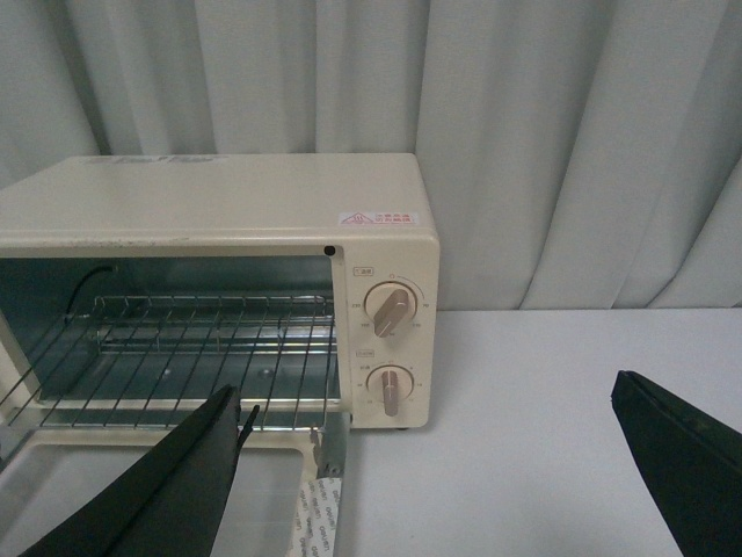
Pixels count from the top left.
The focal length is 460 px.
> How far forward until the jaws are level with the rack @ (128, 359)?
Roughly 274 millimetres.
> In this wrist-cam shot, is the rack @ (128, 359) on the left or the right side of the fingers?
Left.
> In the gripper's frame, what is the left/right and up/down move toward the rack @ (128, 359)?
246 millimetres left, then 218 millimetres down.
